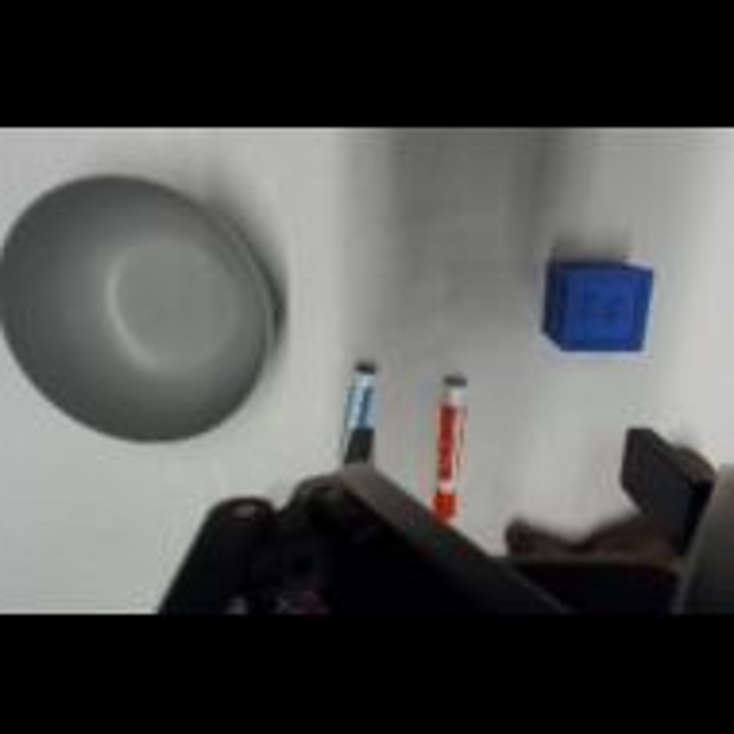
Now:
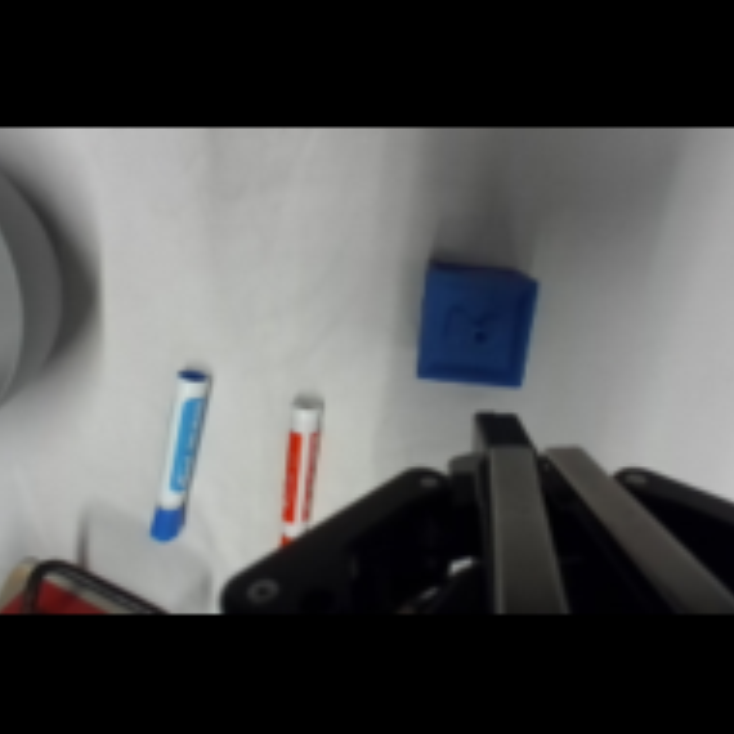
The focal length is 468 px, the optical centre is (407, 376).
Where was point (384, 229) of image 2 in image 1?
[514, 241]
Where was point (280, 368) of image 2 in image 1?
[432, 357]
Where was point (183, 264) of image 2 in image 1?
[355, 281]
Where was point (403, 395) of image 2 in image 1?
[530, 369]
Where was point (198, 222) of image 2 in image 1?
[368, 247]
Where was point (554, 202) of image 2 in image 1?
[645, 209]
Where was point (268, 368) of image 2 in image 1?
[422, 358]
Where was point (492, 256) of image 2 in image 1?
[598, 254]
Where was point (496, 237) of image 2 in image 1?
[601, 239]
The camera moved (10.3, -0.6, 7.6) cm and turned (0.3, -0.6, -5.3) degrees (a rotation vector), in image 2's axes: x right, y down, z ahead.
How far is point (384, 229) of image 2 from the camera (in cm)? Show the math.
In image 1: (514, 241)
Lens distortion: small
Without the rotation = (514, 241) rotated by (-0.3, 0.6, 5.3) degrees = (531, 254)
Parallax in x = 531 - 384 = 147 px
Pixels from centre = 531 - 407 = 124 px
Depth = (focal length · move right - pixels from centre · move ahead) / parallax = (468 · 10.3 - 124 · 7.6) / 147 = (4820.4 - 942.4) / 147 = 3878 / 147 = 26.4 cm
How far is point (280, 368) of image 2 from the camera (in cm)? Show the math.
In image 1: (432, 357)
Lens distortion: small
Without the rotation = (432, 357) rotated by (-0.3, 0.6, 5.3) degrees = (438, 362)
Parallax in x = 438 - 280 = 158 px
Pixels from centre = 438 - 407 = 31 px
Depth = (focal length · move right - pixels from centre · move ahead) / parallax = (468 · 10.3 - 31 · 7.6) / 158 = (4820.4 - 235.6) / 158 = 4584.8 / 158 = 29.0 cm
